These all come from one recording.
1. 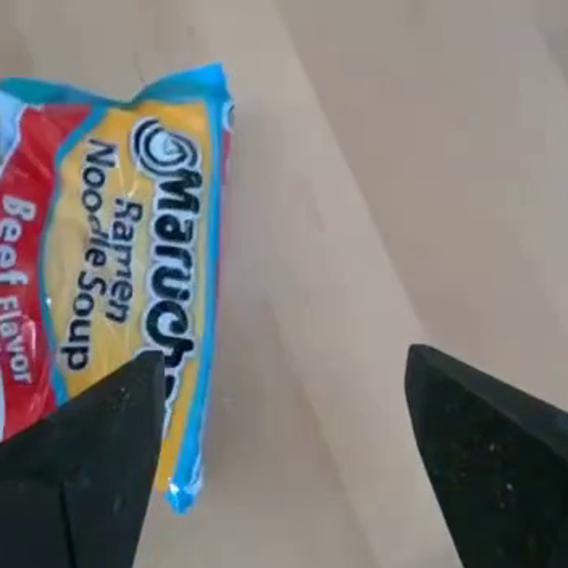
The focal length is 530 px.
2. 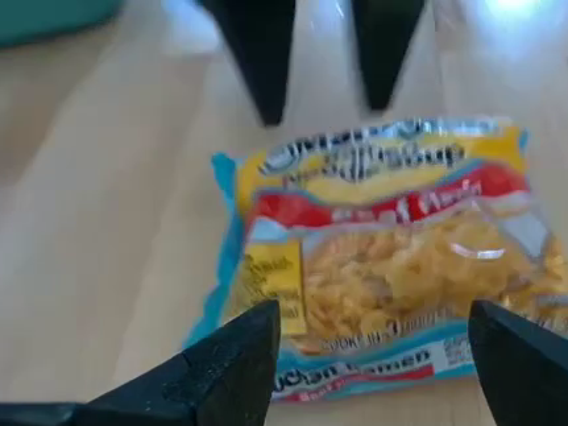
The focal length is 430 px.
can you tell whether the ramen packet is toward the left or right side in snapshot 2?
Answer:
right
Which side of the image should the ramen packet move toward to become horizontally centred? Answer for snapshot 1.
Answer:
right
